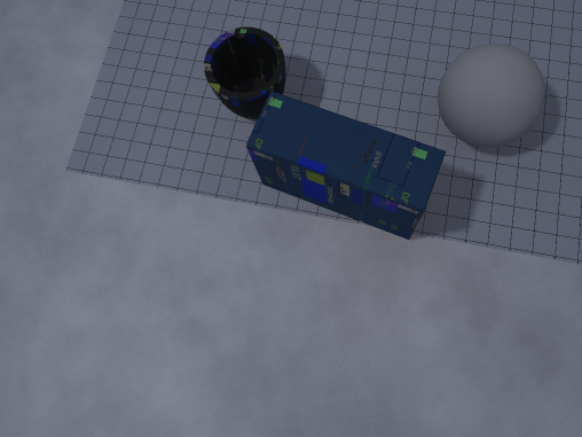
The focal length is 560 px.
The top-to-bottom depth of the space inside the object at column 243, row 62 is 4.7 cm.
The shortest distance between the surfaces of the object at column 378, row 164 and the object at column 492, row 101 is 3.3 cm.
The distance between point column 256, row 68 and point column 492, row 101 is 16.7 cm.
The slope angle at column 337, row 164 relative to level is 0°.
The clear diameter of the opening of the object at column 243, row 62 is 4.4 cm.
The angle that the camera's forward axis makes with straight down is 15°.
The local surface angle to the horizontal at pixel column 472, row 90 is 37°.
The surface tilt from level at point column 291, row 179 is 90°.
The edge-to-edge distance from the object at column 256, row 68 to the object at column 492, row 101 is 10.1 cm.
